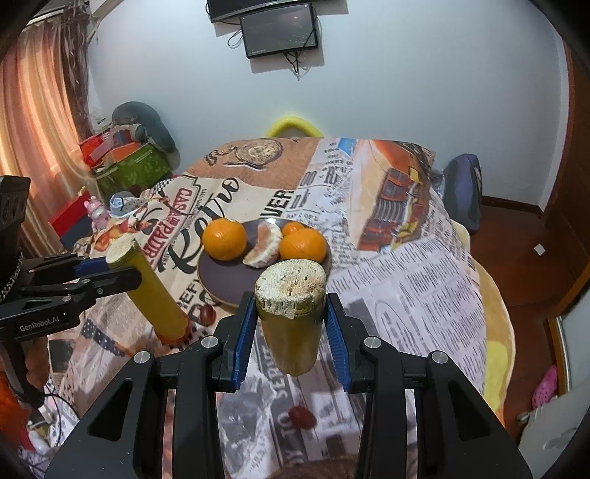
In terms of distance from the camera, does the dark plate at (222, 279) exceed the spot at (271, 414)? Reply YES or NO. -> YES
What's the camera's distance to the spot at (384, 134)? I need it in inches. Just the number. -> 45
Give me the depth of the spot at (132, 144). I need it in inches. Just the number. -> 47
